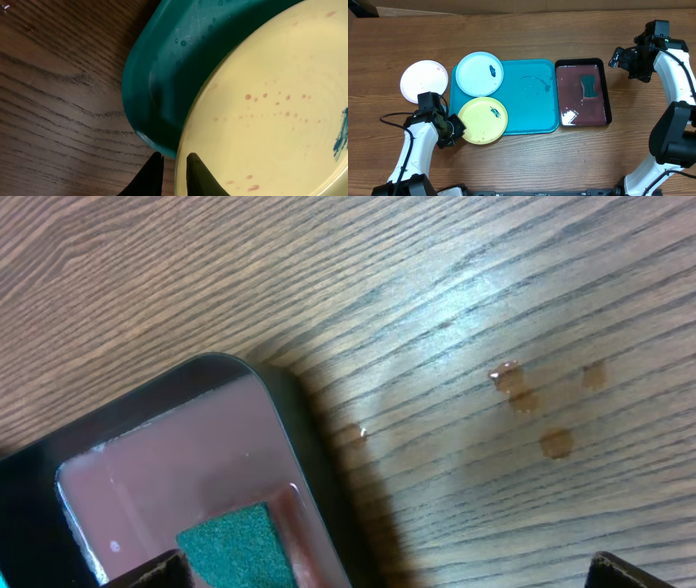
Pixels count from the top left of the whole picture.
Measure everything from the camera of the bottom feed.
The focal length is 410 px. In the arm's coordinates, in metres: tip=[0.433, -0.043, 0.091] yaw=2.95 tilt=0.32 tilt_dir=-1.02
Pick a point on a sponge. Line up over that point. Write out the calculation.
Sponge: pixel (245, 565)
Where the gripper would land: (434, 459)
Offset right in the picture ~ -0.084 m
Offset up in the picture ~ -0.050 m
Picture right, in the arm's axes = (cos(yaw), sin(yaw)) = (cos(2.95), sin(2.95)) = (-0.982, 0.190)
Picture up, in the arm's axes = (-sin(yaw), cos(yaw)) = (-0.190, -0.982)
Move = offset right * picture right + offset up * picture up = -0.084 * (-0.982, 0.190) + (-0.050) * (-0.190, -0.982) = (0.092, 0.033) m
Target = tip + move = (0.433, -0.043) + (0.092, 0.033) = (0.525, -0.010) m
Length of the move = sqrt(0.092**2 + 0.033**2) = 0.098 m
Lined up already (within 0.02 m)? 0.098 >= 0.02, so no
